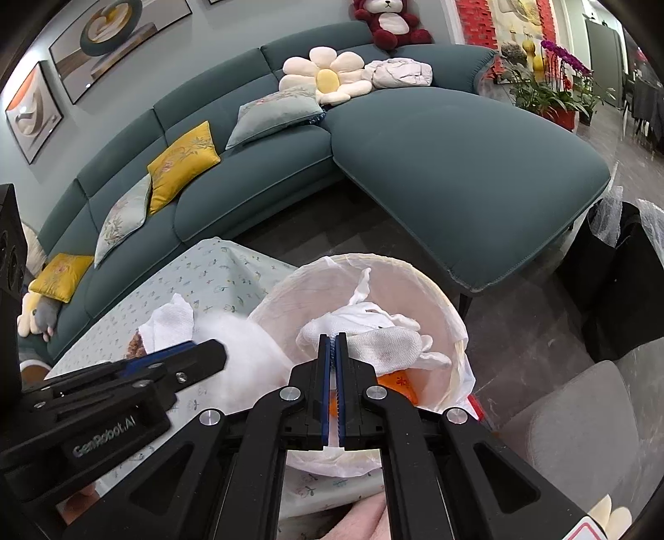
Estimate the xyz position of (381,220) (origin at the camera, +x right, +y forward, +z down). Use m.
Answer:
(0.202, 1.056, -0.248)

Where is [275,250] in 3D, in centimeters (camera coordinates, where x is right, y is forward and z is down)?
(-26.0, 113.1, -13.0)

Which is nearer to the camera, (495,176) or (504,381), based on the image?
(495,176)

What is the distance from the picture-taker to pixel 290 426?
69mm

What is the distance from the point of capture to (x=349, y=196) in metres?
1.211

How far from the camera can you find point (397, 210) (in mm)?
585

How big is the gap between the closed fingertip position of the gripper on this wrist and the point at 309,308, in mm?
241

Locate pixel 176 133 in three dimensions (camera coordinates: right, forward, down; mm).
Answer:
(-889, 1078, -824)

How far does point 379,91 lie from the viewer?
0.997m

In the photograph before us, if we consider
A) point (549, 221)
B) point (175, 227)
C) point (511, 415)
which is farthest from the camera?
point (175, 227)

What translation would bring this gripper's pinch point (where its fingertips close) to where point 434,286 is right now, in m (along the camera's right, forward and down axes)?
(0.111, 0.143, -0.029)

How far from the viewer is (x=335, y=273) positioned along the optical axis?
0.339 metres

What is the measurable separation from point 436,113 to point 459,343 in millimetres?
763

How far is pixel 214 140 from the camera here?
111.2 centimetres

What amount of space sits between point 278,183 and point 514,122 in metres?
0.855

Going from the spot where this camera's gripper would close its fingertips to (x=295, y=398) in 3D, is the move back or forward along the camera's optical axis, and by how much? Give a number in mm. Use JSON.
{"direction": "back", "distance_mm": 53}

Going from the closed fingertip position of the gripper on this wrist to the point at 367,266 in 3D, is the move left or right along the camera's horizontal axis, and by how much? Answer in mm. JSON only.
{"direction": "right", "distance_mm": 42}

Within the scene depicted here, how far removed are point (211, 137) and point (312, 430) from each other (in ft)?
4.792

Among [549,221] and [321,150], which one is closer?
[549,221]

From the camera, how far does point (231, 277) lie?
43.8cm

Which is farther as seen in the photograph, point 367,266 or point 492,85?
point 492,85

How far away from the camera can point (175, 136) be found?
108.1 centimetres

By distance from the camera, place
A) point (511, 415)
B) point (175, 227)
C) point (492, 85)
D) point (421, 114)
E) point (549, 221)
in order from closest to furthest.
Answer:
point (549, 221) → point (511, 415) → point (421, 114) → point (175, 227) → point (492, 85)

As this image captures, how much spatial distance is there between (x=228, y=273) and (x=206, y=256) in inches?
3.81

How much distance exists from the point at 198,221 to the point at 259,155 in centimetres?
34.1

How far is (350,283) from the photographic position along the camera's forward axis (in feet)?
1.153

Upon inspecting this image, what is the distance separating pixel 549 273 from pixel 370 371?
940 millimetres
